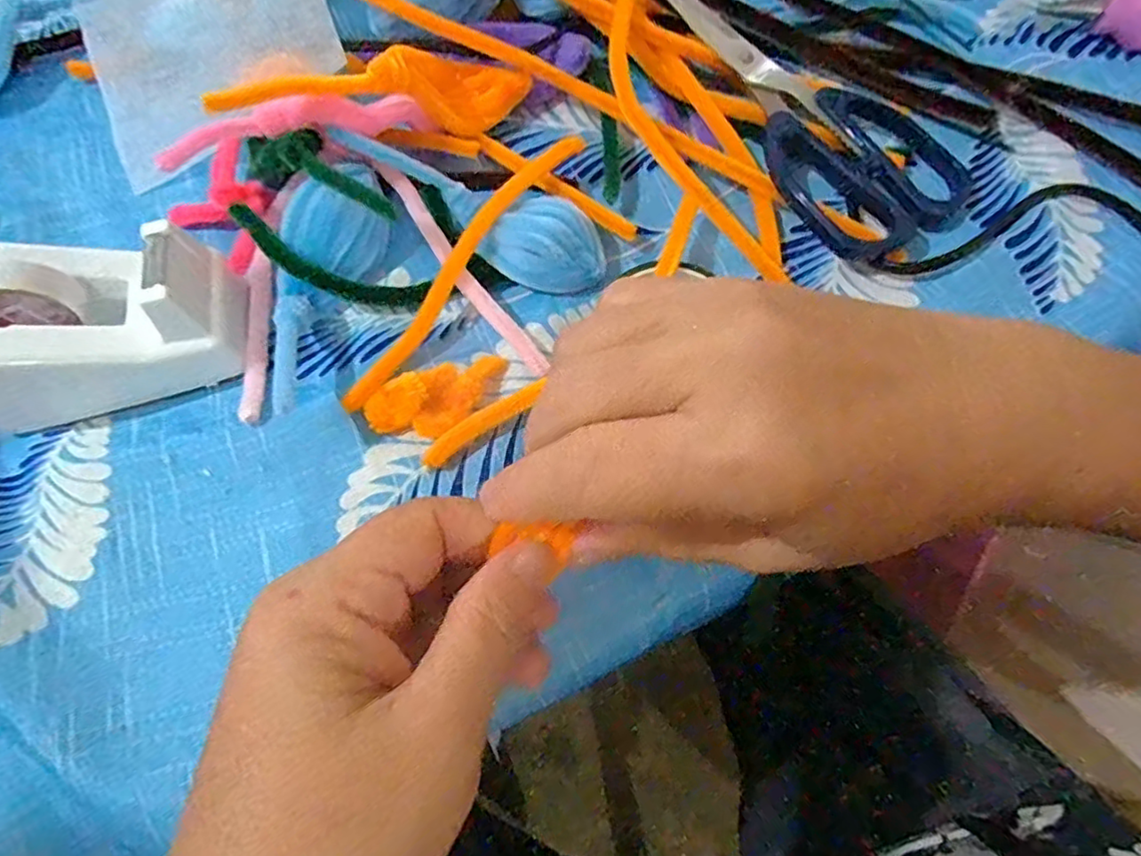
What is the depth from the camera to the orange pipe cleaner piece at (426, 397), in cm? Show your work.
Edges: (361, 410), (502, 377)
True size across the view ≈ 5.2 cm
Size in the image = √((502 − 361)² + (410 − 377)²) = 145 px
Focal length ≈ 650 px
Depth = focal length × true size / size in the image = 650 × 5.2 / 145 = 23.3 cm
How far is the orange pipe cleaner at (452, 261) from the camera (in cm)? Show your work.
Edges: (562, 139), (343, 407)
True size across the view ≈ 13.5 cm
Size in the image = √((562 − 343)² + (407 − 139)²) = 346 px
Depth = focal length × true size / size in the image = 650 × 13.5 / 346 = 25.4 cm
